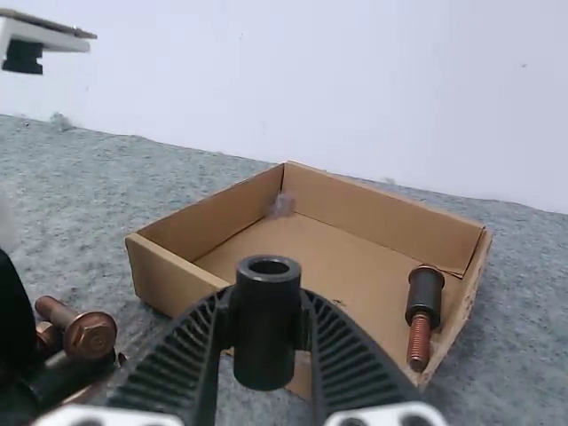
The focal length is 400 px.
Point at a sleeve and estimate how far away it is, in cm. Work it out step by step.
Location: (264, 319)
Edge pixels: (264, 390), (268, 255)
Size in the image = sqrt((268 - 264)**2 + (390 - 255)**2) = 135 px
Actual size ~ 3.9 cm
Depth = focal length * actual size / size in the image = 400 * 3.9 / 135 = 11.6 cm
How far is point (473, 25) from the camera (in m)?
0.342
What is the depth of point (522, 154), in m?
0.380
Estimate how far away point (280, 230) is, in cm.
29.3
